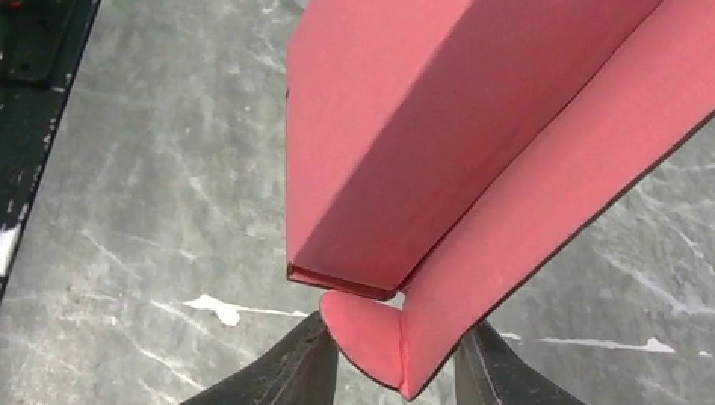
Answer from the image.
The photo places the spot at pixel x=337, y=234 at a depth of 0.13 metres.
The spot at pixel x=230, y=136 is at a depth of 0.47 metres.
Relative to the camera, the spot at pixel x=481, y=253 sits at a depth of 0.12 metres.
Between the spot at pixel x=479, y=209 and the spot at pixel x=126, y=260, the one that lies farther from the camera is the spot at pixel x=126, y=260.
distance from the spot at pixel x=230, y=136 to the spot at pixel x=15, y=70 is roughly 0.14 metres
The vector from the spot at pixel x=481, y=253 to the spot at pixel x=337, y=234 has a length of 0.03 metres.
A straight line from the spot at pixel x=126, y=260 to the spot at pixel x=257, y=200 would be 0.09 metres long.
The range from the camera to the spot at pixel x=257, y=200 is 0.45 metres.
